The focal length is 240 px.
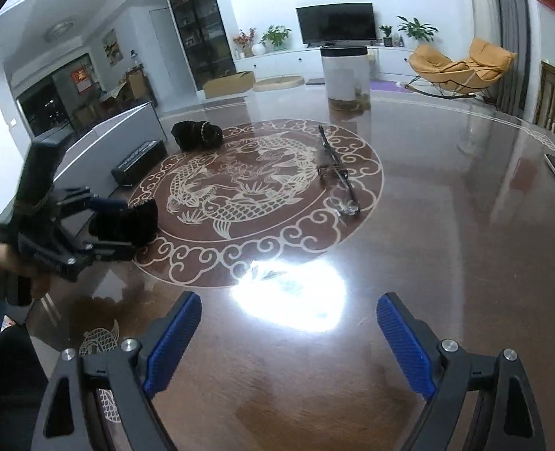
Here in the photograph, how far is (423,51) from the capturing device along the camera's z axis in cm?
140.8

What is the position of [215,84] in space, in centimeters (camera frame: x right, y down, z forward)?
(-82.0, -181.6, 268.3)

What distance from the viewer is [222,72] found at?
9.566 ft

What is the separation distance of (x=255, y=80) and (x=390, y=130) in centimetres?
313.3

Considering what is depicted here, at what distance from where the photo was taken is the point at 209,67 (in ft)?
9.430

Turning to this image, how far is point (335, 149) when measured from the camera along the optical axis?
315 millimetres

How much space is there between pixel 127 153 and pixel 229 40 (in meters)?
3.189

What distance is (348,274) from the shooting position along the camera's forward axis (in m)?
0.184

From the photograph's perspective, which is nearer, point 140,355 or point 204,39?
point 140,355

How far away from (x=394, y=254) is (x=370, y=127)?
0.248 meters

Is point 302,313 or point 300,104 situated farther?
point 300,104

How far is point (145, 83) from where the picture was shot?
3009 millimetres

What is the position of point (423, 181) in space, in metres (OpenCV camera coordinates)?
(0.165, -0.051, 0.237)

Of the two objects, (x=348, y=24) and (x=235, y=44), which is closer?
(x=348, y=24)

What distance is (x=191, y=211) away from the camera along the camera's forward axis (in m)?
0.286

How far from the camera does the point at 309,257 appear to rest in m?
0.204

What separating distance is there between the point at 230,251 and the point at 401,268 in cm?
15.3

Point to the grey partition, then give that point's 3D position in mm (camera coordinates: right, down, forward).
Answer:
[118,131], at (-315, -185, 379)
